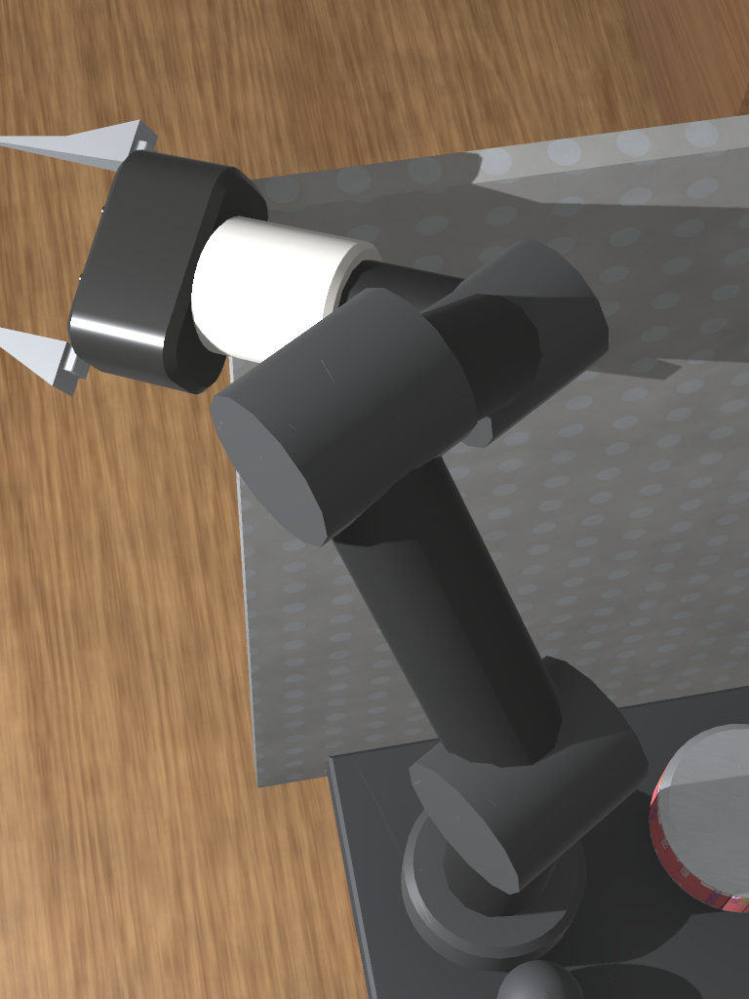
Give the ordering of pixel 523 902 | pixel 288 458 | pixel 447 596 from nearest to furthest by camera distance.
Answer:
1. pixel 288 458
2. pixel 447 596
3. pixel 523 902

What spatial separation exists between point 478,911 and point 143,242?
0.342 metres

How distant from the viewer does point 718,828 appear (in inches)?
33.99

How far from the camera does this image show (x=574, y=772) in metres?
0.706

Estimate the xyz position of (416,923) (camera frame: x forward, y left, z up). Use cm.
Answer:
(85.9, -2.0, -19.7)

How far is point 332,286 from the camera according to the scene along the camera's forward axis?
81.5 centimetres

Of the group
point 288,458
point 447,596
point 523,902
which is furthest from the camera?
point 523,902

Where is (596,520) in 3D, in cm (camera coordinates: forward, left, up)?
(133.3, -16.0, -1.5)

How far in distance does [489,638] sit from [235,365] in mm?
406

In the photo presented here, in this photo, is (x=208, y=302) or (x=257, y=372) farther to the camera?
(x=208, y=302)

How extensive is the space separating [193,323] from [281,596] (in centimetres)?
52.0

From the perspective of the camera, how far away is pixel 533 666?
698mm

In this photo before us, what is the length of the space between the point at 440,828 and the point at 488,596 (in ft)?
0.404

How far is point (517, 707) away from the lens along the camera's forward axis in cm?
69.3

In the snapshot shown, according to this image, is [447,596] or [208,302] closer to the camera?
[447,596]

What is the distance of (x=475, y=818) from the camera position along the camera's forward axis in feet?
2.295

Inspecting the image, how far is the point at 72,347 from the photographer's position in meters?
0.880

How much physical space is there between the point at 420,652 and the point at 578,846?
0.223 meters

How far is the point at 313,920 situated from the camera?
1685 millimetres

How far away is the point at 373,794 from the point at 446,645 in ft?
0.803

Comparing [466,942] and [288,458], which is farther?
[466,942]

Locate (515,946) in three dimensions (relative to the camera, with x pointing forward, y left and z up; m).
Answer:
(0.836, -0.064, -0.202)

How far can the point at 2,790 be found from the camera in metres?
1.728
